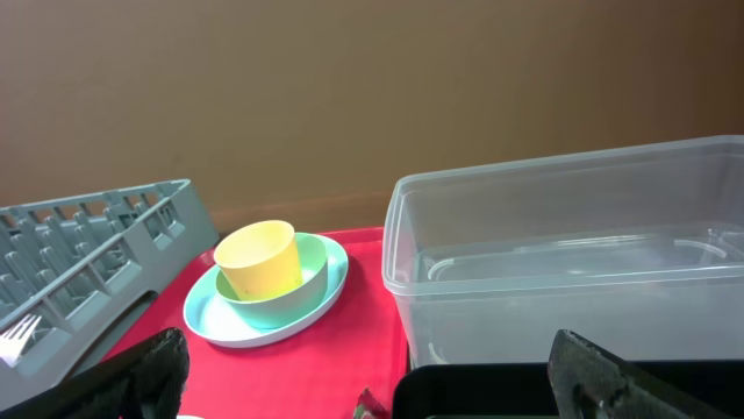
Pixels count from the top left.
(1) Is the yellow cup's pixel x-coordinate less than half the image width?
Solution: Yes.
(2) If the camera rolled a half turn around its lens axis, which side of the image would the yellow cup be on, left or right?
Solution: Right.
